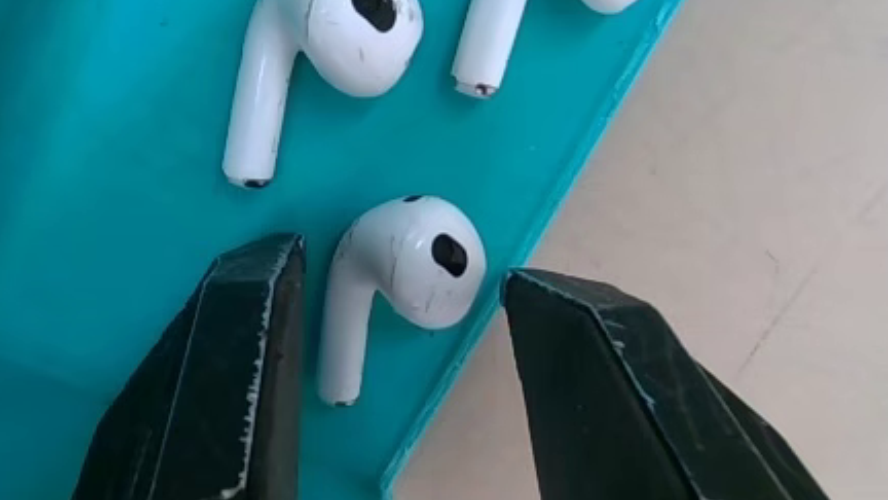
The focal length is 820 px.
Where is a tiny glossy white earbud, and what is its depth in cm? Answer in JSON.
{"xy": [412, 250], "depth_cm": 9.5}
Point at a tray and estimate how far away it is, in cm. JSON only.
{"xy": [23, 200], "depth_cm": 9.8}
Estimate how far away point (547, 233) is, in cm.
10.7
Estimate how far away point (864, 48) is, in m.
0.10
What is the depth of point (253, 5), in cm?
9.5
